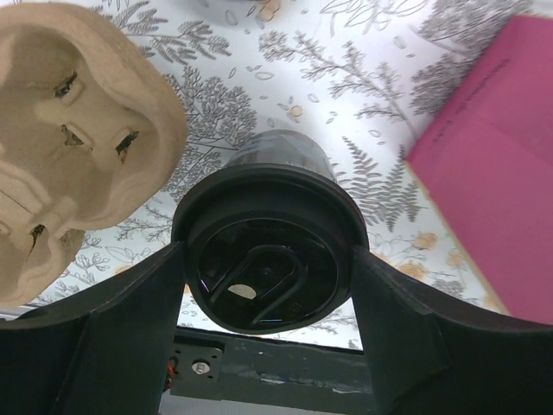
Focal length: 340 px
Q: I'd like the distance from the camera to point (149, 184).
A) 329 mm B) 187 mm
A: B
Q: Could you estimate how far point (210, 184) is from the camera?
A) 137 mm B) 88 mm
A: A
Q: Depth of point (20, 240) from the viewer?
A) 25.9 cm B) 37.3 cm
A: A
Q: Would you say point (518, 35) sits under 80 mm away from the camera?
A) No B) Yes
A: A
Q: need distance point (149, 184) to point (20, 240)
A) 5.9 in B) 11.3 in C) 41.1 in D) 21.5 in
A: A
